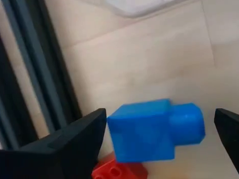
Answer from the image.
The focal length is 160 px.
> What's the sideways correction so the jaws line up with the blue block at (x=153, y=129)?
0.005 metres left to line up with the blue block at (x=153, y=129).
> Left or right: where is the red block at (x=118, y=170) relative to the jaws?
Left, I think.
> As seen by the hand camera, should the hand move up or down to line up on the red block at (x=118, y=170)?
Needs to go down.
